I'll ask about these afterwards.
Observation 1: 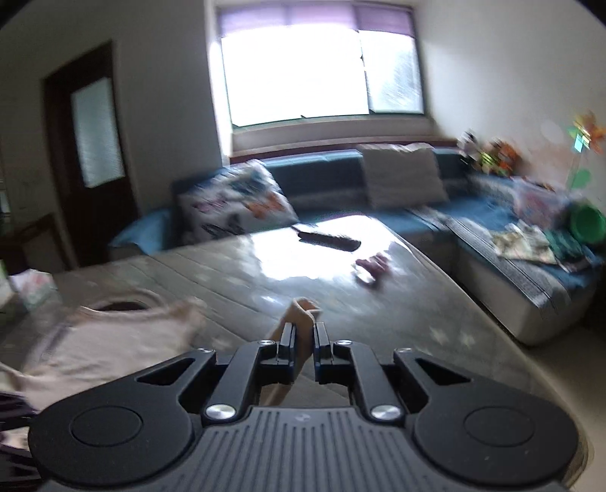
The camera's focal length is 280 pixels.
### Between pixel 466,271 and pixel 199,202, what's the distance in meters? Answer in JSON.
{"answer_m": 1.63}

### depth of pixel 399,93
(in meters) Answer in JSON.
{"answer_m": 2.49}

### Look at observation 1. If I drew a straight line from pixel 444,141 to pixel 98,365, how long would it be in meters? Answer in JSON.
{"answer_m": 2.83}

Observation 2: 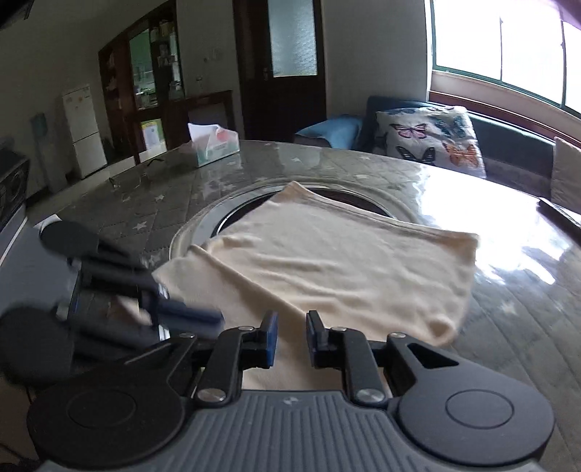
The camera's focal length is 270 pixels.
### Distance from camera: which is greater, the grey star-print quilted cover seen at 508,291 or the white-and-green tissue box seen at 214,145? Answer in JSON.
{"answer": "white-and-green tissue box"}

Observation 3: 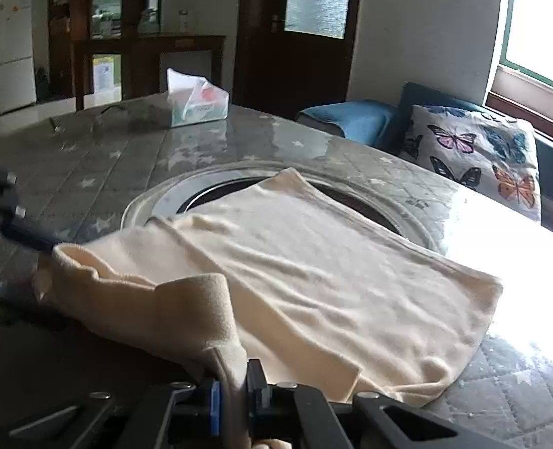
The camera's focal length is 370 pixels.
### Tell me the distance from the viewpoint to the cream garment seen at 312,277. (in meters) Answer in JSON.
{"answer_m": 0.31}

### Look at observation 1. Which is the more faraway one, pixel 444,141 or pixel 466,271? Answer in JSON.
{"answer": "pixel 444,141"}

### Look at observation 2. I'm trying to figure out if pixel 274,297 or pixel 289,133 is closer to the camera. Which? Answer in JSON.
{"answer": "pixel 274,297"}

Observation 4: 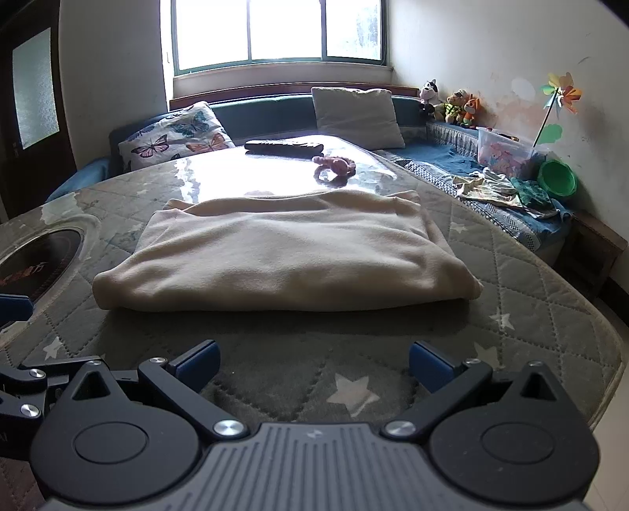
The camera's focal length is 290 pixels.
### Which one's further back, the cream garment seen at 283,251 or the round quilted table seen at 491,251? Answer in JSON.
{"answer": "round quilted table"}

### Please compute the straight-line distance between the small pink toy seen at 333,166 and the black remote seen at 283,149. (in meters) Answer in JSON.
{"answer_m": 0.17}

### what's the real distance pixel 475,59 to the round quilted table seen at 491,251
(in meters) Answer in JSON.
{"answer_m": 2.15}

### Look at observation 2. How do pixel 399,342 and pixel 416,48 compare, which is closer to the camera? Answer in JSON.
{"answer": "pixel 399,342"}

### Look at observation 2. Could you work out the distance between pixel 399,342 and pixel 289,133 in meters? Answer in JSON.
{"answer_m": 2.58}

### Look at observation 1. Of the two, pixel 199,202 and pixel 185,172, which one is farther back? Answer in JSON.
{"answer": "pixel 185,172"}

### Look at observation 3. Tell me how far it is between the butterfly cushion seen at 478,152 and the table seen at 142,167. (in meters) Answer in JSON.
{"answer_m": 1.44}

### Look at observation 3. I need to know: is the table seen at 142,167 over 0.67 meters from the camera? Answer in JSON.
{"answer": false}

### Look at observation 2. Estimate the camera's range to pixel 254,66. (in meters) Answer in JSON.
{"answer_m": 2.16}

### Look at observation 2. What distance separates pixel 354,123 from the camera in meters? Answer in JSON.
{"answer_m": 1.56}

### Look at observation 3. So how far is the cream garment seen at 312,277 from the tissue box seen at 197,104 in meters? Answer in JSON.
{"answer_m": 0.44}

